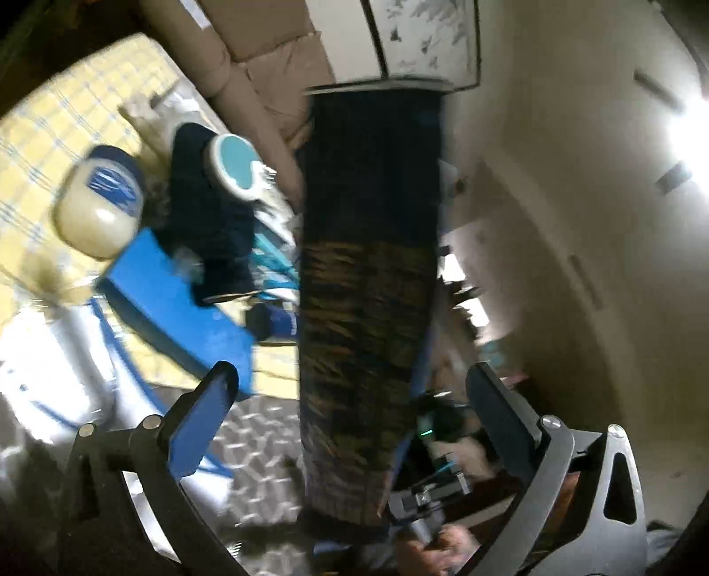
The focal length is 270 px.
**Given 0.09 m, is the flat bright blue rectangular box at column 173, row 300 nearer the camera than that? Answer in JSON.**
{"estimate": false}

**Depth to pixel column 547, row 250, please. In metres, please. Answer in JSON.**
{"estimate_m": 2.53}

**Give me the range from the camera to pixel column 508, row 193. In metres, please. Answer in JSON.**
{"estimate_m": 2.80}

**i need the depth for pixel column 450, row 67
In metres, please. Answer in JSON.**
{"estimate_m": 1.75}

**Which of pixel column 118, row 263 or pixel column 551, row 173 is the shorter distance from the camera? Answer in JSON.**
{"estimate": "pixel column 118, row 263"}

